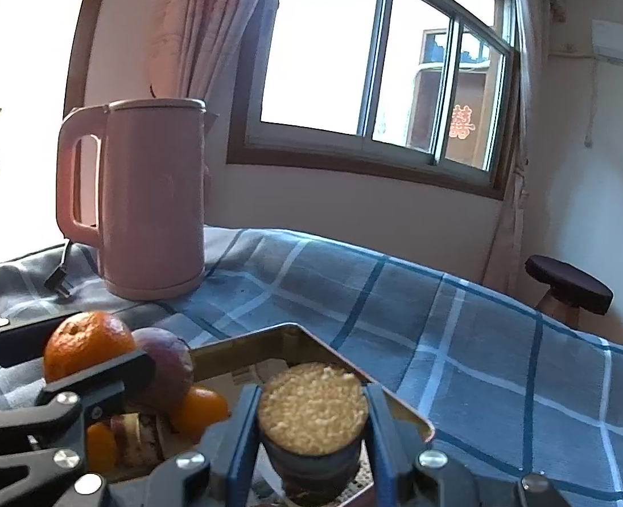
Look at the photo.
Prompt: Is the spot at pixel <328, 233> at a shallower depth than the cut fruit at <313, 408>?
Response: no

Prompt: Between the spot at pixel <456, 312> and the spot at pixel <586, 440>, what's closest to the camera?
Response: Between the spot at pixel <456, 312> and the spot at pixel <586, 440>, the one that comes first in depth is the spot at pixel <586, 440>.

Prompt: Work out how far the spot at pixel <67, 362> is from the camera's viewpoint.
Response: The camera's distance to the spot at pixel <67, 362> comes out to 10.8 cm.

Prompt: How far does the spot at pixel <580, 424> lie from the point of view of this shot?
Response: The spot at pixel <580, 424> is at a depth of 23.9 cm.

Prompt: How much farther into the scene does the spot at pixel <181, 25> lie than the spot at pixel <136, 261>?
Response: From the camera, the spot at pixel <181, 25> is more distant than the spot at pixel <136, 261> by 43.6 cm.

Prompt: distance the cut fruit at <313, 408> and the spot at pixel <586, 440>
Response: Taking depth into account, the cut fruit at <313, 408> and the spot at pixel <586, 440> are 31.6 cm apart.

